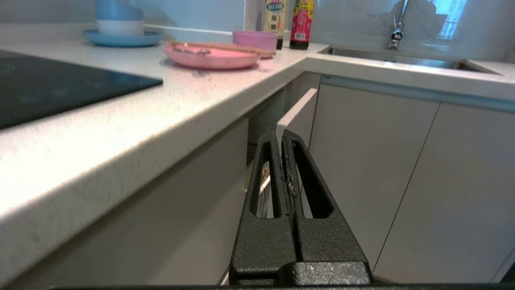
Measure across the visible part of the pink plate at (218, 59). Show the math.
Actual size ≈ 16.0 cm
Endpoints: (165, 53), (254, 64)
Size in the image = √((254 − 165)² + (64 − 53)²) = 90 px
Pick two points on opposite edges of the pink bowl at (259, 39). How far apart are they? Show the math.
Actual size ≈ 10.5 cm
Endpoints: (232, 34), (276, 43)
Size in the image = √((276 − 232)² + (43 − 34)²) = 45 px
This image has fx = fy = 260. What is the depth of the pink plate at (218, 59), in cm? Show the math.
Depth = focal length × actual size / size in the image = 260 × 16.0 / 90 = 46.2 cm
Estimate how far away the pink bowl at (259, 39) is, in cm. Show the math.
Depth = focal length × actual size / size in the image = 260 × 10.5 / 45 = 60.7 cm
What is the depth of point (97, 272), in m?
0.229
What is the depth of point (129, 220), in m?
0.247
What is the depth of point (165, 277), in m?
0.341
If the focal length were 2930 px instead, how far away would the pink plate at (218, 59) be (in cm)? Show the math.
Depth = focal length × actual size / size in the image = 2930 × 16.0 / 90 = 520.9 cm
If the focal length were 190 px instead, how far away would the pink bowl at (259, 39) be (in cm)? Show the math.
Depth = focal length × actual size / size in the image = 190 × 10.5 / 45 = 44.3 cm
